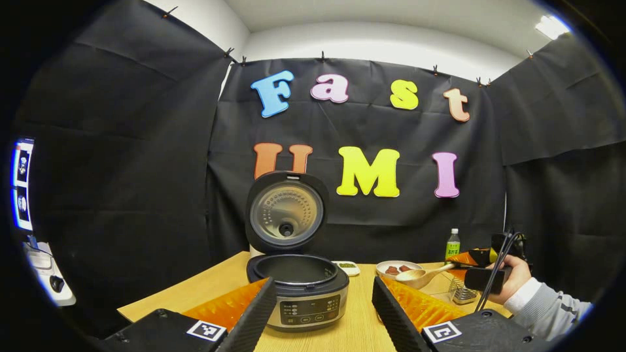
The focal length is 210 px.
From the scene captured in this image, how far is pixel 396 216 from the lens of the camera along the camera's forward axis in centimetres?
104.2

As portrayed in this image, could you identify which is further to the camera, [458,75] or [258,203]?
[458,75]

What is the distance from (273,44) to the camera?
1498mm

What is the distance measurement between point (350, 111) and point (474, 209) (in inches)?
38.75

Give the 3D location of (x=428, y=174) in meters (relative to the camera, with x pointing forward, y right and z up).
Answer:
(1.060, 0.650, 0.023)

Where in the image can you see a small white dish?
(346,268)

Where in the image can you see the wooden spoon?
(422, 273)

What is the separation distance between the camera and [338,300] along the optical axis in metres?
0.335

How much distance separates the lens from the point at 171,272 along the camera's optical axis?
2.680ft

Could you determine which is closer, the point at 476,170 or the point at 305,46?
the point at 476,170

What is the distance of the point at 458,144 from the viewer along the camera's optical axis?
1.041 m

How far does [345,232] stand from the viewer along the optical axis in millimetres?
1048

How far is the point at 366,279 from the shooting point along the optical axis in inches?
25.90

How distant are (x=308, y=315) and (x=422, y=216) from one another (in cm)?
93.9

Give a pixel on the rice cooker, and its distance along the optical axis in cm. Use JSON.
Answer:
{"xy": [301, 292], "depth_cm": 31.2}

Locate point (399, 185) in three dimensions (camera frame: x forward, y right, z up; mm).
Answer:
(1073, 471, -56)

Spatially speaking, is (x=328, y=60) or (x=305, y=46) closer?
(x=328, y=60)

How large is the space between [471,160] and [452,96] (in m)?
0.516

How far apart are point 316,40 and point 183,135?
136.9 centimetres

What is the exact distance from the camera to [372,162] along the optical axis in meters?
1.105
